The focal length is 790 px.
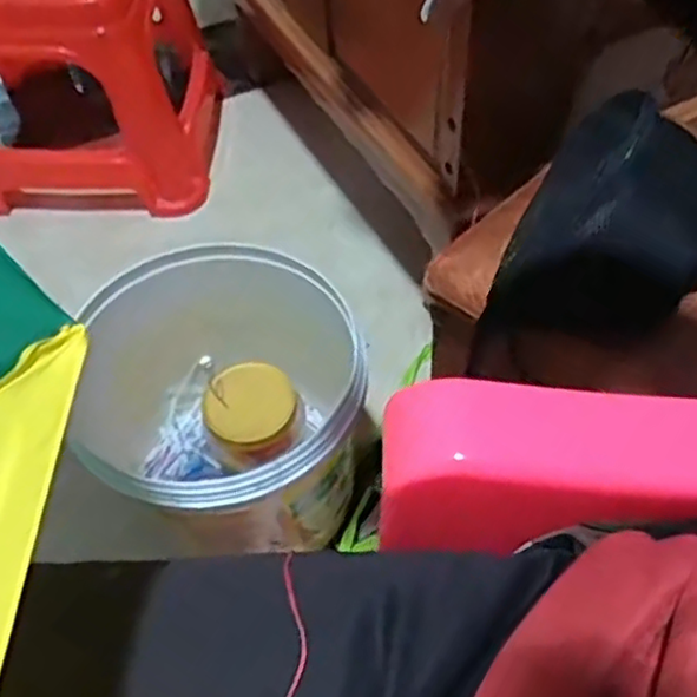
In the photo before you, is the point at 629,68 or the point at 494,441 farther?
the point at 629,68

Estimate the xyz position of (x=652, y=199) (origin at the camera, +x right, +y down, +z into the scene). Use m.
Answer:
(0.220, -0.107, 0.553)

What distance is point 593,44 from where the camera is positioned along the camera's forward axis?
673 mm

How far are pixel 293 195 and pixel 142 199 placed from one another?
0.635 ft

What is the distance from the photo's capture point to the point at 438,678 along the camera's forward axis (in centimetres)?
34.8

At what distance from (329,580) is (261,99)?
0.952 metres

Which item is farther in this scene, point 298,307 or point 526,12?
point 298,307

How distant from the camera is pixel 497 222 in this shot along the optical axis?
26.08 inches

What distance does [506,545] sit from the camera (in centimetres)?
39.8

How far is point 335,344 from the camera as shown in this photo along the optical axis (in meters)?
0.803

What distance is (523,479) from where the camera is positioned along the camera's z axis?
35.8cm

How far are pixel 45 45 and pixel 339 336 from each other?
0.483 metres

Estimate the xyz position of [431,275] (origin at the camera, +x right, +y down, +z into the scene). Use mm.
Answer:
(70, -60, 651)

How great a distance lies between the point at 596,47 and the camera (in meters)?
0.674

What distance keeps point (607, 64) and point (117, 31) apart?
1.817ft

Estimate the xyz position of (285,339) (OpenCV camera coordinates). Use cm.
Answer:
(-5.9, -0.8, 81.1)

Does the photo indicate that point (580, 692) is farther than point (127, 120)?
No

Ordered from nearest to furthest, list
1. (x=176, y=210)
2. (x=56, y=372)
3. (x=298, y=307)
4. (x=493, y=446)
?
(x=56, y=372) < (x=493, y=446) < (x=298, y=307) < (x=176, y=210)

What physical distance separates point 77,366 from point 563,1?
50.2cm

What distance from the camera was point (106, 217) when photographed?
3.620 ft

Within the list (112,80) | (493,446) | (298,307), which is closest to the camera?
(493,446)

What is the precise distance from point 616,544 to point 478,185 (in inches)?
21.00

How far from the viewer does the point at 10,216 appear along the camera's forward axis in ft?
3.632
